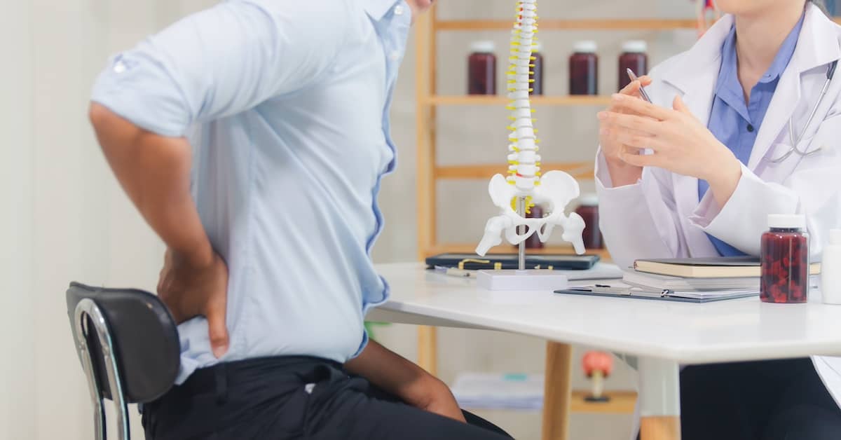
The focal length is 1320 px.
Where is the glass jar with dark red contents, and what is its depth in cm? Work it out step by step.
Location: (785, 260)
Endpoints: (783, 302), (786, 214)
Apparent span = √((786 − 783)² + (302 − 214)²) = 88 px
True span ≈ 11.5 cm
Depth = focal length × true span / apparent span = 1320 × 11.5 / 88 = 172.5 cm
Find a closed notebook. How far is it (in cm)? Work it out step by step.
Location: (707, 267)
Endpoints: (633, 267), (820, 268)
Apparent span = √((820 − 633)² + (268 − 267)²) = 187 px
True span ≈ 25.7 cm
Depth = focal length × true span / apparent span = 1320 × 25.7 / 187 = 181.4 cm
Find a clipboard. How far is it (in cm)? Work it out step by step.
Location: (651, 294)
Endpoints: (555, 291), (758, 294)
Apparent span = √((758 − 555)² + (294 − 291)²) = 203 px
True span ≈ 27.6 cm
Depth = focal length × true span / apparent span = 1320 × 27.6 / 203 = 179.5 cm
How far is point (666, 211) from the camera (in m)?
2.18
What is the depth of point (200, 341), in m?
1.54
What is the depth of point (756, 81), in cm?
221.4
